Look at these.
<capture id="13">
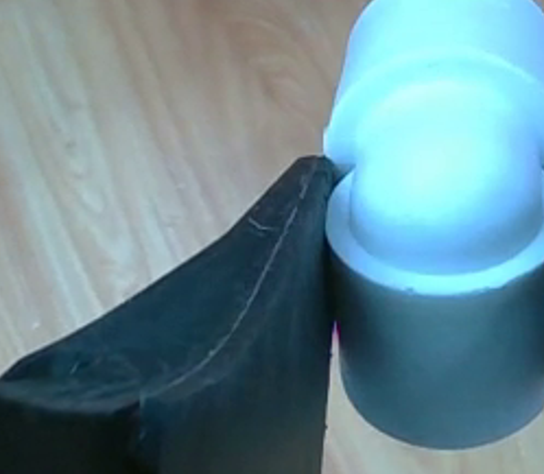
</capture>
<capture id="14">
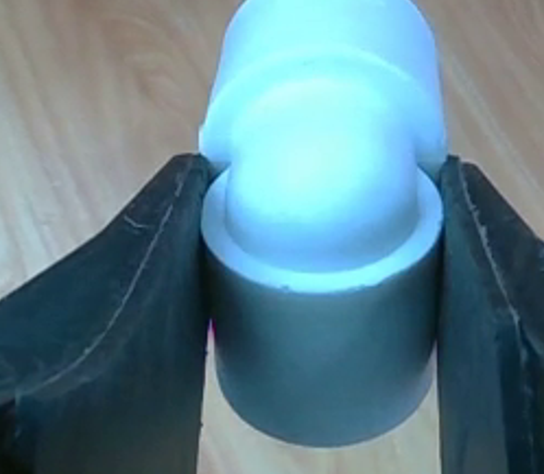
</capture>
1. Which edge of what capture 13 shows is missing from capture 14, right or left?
Left
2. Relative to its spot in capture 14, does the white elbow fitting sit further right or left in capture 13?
Right
